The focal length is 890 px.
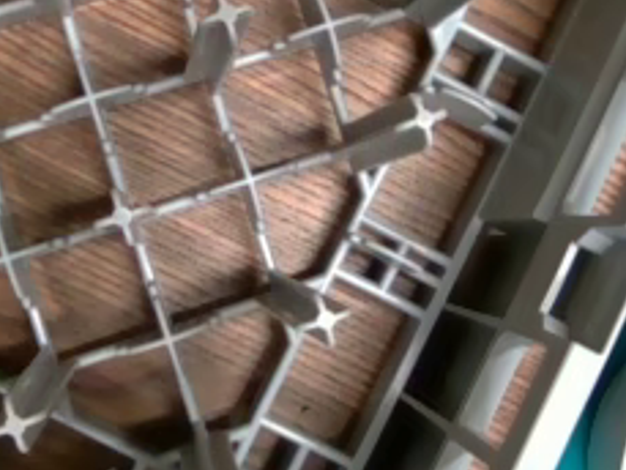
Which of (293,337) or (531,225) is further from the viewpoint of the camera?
(293,337)

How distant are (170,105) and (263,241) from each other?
0.054m

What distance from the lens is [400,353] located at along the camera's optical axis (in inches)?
11.57

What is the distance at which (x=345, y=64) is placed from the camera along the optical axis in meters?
0.295

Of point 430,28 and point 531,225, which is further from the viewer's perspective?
point 430,28

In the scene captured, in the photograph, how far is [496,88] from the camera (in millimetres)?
299

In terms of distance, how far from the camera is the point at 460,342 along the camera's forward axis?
0.274m

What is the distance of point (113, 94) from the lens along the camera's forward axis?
10.83 inches

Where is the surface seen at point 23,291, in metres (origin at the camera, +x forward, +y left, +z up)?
(0.271, 0.090, -0.017)

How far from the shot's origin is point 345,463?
0.940 ft

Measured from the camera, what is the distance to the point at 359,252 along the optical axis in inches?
11.58

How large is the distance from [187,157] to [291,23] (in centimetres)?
5.6

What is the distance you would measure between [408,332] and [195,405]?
0.073 meters

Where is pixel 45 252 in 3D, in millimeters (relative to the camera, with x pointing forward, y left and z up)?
(273, 84, -5)

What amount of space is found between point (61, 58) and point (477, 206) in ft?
0.471

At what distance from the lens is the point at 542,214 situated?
0.824 ft

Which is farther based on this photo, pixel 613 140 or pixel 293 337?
pixel 293 337

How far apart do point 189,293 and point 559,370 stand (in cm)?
12.7

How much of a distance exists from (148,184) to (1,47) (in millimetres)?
64

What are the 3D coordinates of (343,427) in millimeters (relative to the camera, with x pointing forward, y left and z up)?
(297, -9, -63)

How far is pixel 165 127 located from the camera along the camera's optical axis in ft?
0.942
